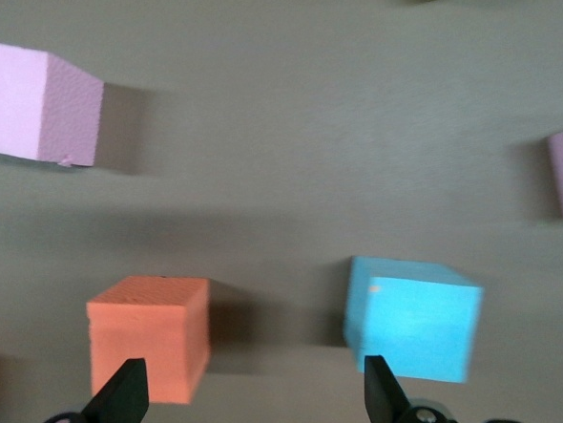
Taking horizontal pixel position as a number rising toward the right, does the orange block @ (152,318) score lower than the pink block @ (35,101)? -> No.
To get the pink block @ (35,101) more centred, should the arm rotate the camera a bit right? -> No.
